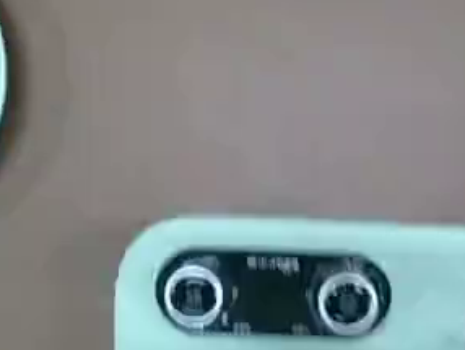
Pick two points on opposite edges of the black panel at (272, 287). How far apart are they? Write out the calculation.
Actual size ≈ 4.8 cm
Edge pixels: (272, 335), (273, 252)
Size in the image = √((273 − 272)² + (335 − 252)²) = 83 px
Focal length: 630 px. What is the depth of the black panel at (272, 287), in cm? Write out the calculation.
Depth = focal length × actual size ÷ size in the image = 630 × 4.8 ÷ 83 = 36.4 cm
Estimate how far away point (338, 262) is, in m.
0.359
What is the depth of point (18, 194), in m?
0.413
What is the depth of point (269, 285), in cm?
36.1
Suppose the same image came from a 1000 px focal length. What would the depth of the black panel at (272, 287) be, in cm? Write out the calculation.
Depth = focal length × actual size ÷ size in the image = 1000 × 4.8 ÷ 83 = 57.8 cm
